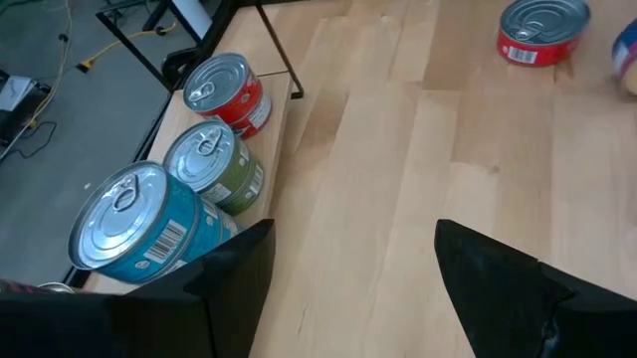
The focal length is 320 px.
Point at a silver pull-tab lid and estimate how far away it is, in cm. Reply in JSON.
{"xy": [126, 195], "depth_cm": 23.4}
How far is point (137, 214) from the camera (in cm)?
21.8
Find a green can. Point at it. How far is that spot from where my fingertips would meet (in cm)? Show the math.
Where the fingertips would meet: pixel (351, 237), depth ≈ 11.0 cm
Green can: pixel (211, 162), depth ≈ 31.0 cm
Ahead = object depth - fingertip depth = 31.0 - 11.0 = 20.0 cm
Right of the fingertips ≈ -11.6 cm
Down from the fingertips ≈ -3.7 cm
Distance = sqrt(ahead^2 + right^2 + down^2) = sqrt(20.0^2 + (-11.6)^2 + (-3.7)^2) = 23.4 cm
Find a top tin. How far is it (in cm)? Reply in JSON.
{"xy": [540, 23], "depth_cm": 36.1}
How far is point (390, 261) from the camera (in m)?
0.32
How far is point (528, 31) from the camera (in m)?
0.36
